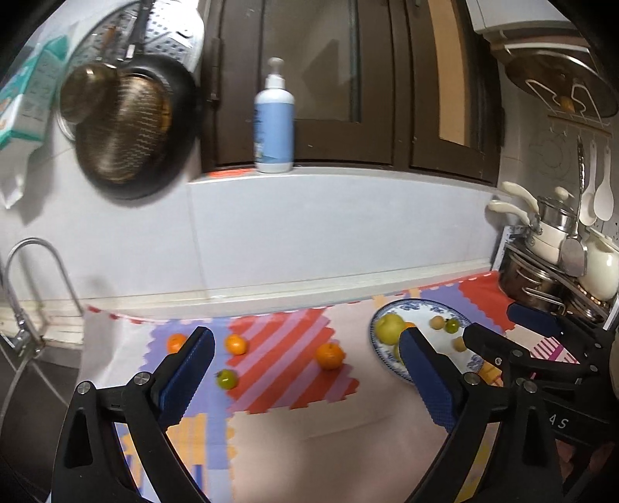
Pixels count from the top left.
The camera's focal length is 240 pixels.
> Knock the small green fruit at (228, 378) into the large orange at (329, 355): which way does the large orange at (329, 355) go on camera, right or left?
Right
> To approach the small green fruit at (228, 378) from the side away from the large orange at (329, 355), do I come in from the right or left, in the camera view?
Left
